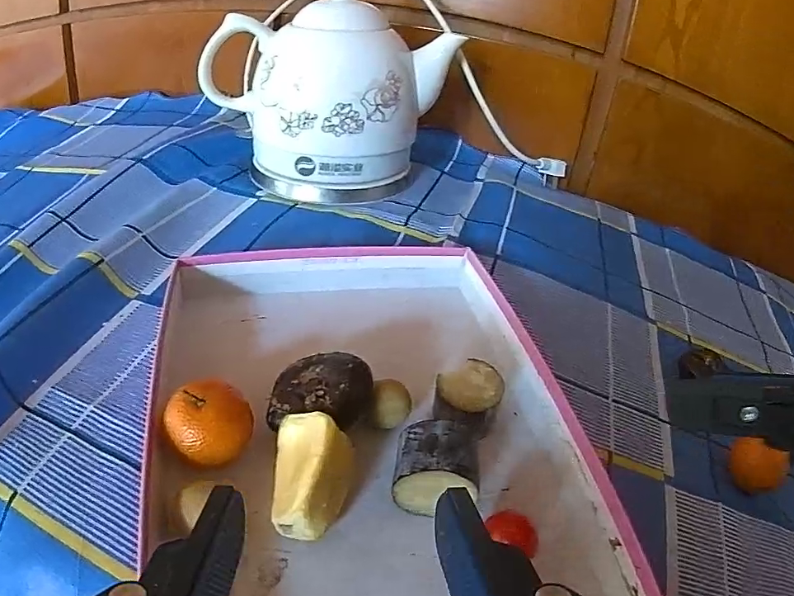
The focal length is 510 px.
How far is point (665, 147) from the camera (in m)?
0.447
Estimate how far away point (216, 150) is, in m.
0.482
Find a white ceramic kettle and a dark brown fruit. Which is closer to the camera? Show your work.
White ceramic kettle: at (332, 103), depth ≈ 36.3 cm
Dark brown fruit: at (321, 387), depth ≈ 22.2 cm
Compare the depths: 22.2 < 36.3
Closer: dark brown fruit
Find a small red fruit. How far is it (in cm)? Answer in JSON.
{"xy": [510, 530], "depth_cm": 18.3}
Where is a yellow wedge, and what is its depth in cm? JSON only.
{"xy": [310, 475], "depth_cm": 18.5}
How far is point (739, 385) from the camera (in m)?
0.134
